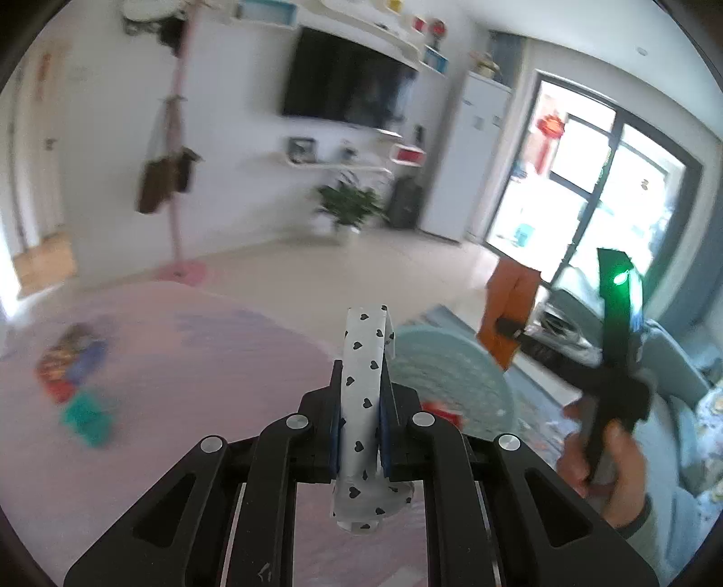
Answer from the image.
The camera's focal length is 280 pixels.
depth to the basket seen at (452, 370):
51 centimetres
range delta point (227, 425) minus point (457, 455):
13 centimetres
point (330, 272) distance from viewpoint:
177 centimetres
camera depth of point (206, 216):
146 centimetres
